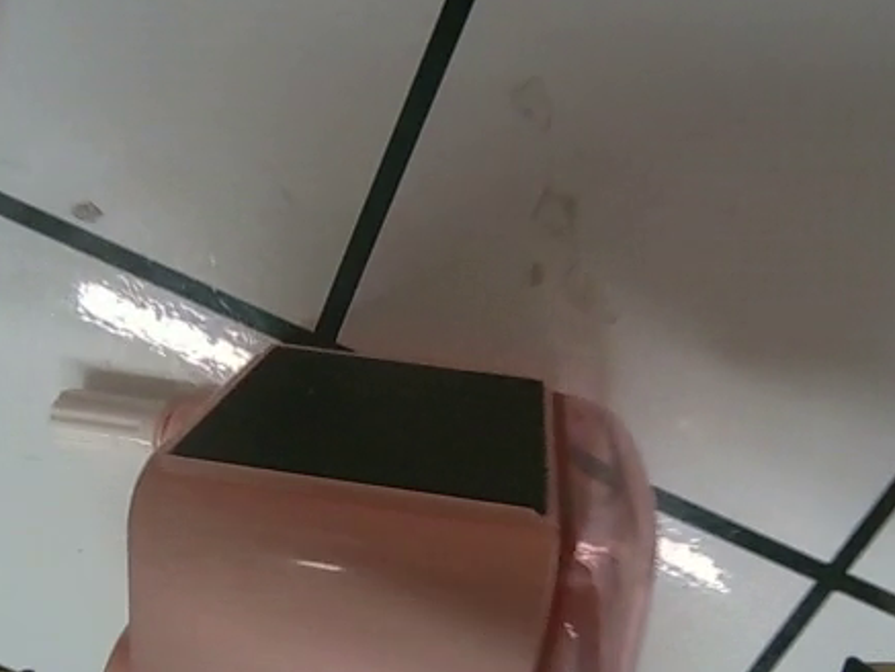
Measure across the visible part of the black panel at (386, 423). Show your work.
Real span ≈ 4.5 cm
Endpoints: (224, 397), (545, 449)
Span in pixels = sqrt((545 - 224)^2 + (449 - 397)^2) = 325 px
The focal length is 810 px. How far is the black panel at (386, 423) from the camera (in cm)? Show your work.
Distance = focal length * real span / span in pixels = 810 * 4.5 / 325 = 11.2 cm
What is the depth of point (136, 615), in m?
0.094
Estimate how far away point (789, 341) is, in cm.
13.0
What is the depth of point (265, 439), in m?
0.102
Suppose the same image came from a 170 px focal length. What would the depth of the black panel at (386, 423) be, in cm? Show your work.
Distance = focal length * real span / span in pixels = 170 * 4.5 / 325 = 2.4 cm
